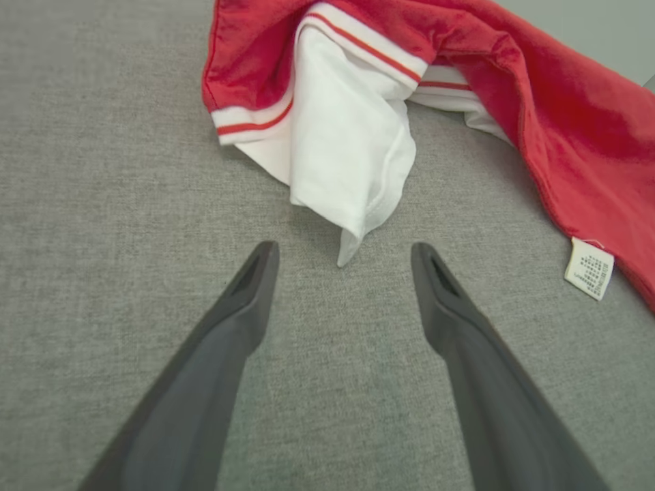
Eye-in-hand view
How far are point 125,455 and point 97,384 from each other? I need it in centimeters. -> 6.7 centimeters
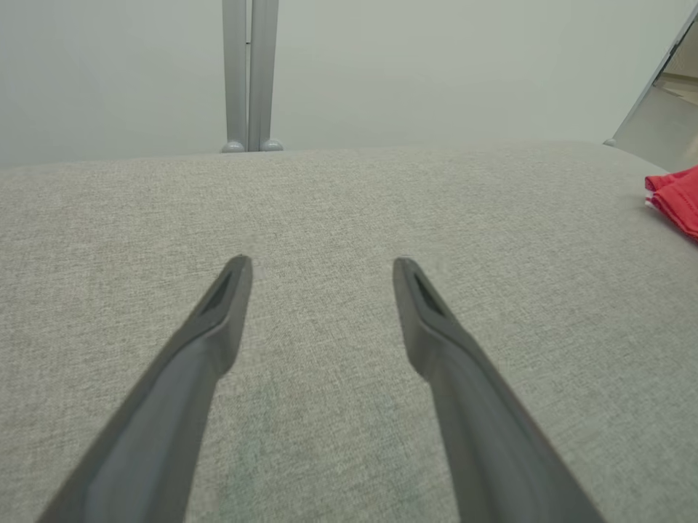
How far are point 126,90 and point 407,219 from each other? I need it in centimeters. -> 47.0 centimeters
